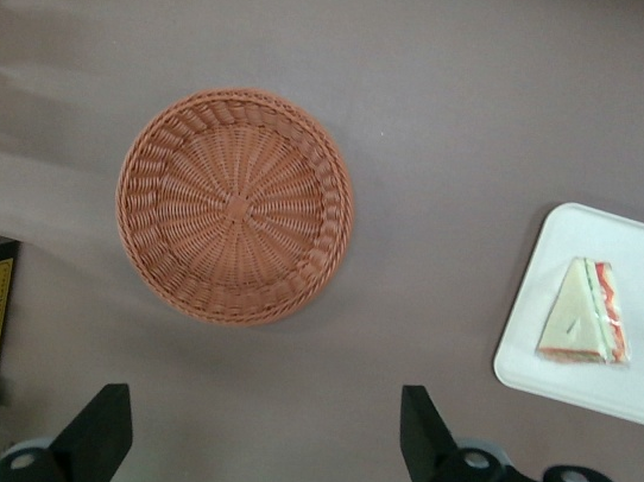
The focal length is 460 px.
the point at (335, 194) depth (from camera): 23 in
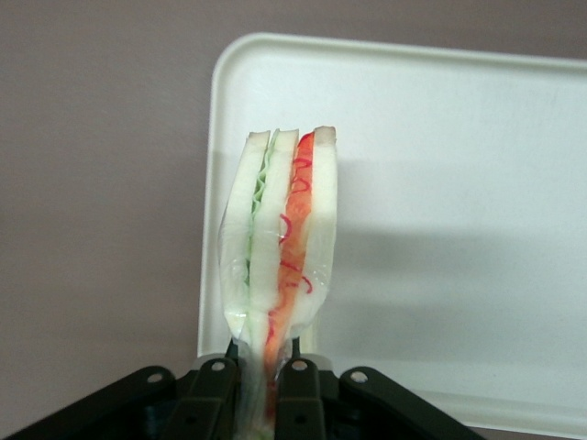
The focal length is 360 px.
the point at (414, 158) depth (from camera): 10 in
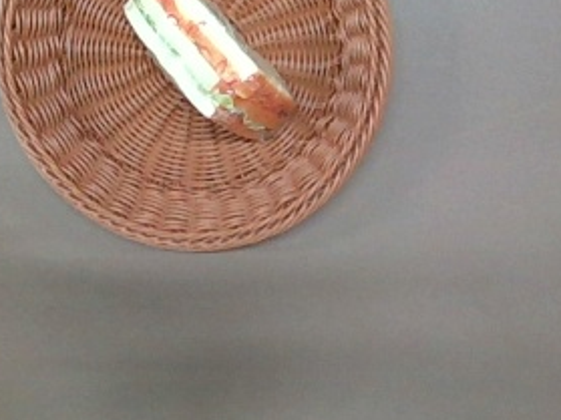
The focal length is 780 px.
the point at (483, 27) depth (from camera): 25 in
